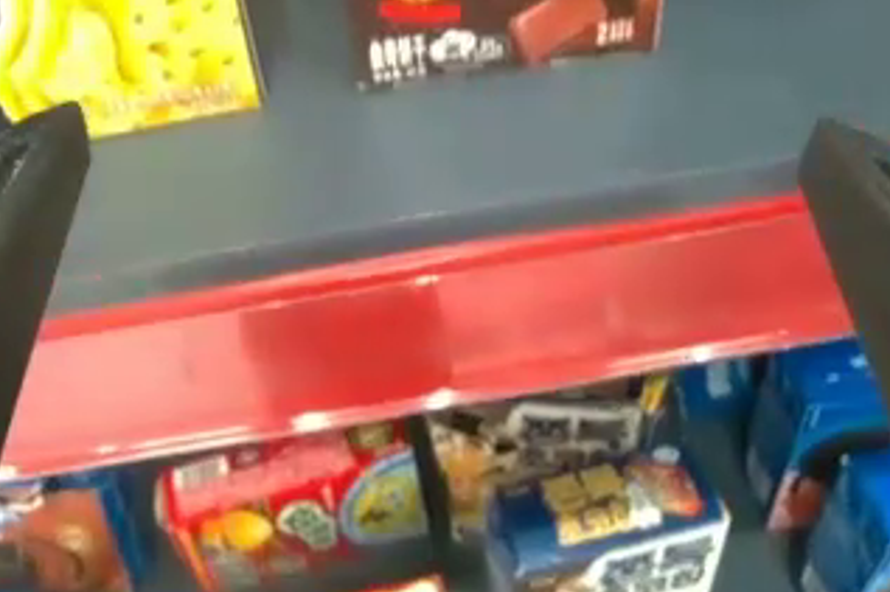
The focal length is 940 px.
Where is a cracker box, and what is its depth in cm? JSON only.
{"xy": [610, 526], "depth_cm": 44.2}
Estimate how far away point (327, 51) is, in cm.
29.6
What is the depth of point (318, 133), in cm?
26.7
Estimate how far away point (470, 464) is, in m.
0.54
